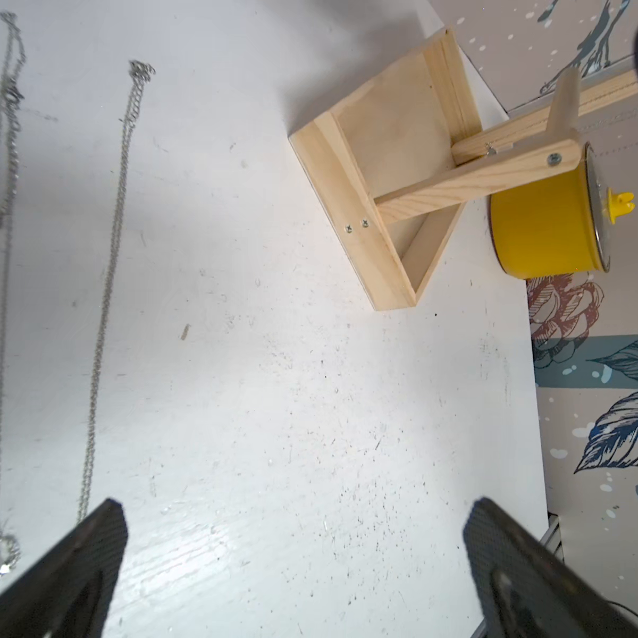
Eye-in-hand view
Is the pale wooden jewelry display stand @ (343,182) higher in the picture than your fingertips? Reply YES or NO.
YES
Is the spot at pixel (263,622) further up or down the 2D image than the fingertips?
down
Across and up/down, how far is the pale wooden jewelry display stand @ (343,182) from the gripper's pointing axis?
3.5cm to the right and 5.0cm up
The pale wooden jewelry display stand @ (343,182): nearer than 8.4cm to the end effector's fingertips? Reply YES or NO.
NO
